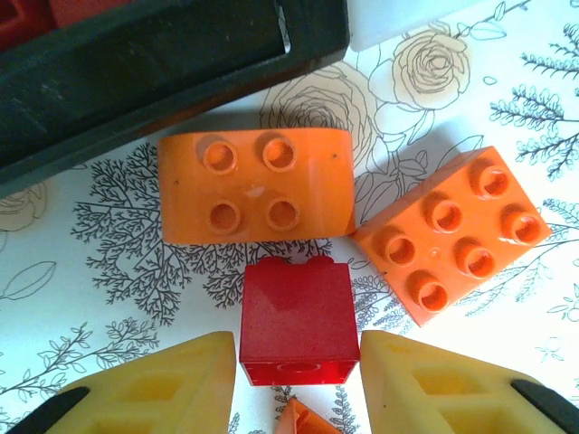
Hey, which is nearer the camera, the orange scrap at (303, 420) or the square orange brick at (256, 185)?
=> The square orange brick is closer.
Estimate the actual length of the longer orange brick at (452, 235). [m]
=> 0.047 meters end to end.
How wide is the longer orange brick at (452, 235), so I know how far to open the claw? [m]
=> Around 0.033 meters, I'd say.
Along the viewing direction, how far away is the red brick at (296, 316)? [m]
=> 0.091 meters.
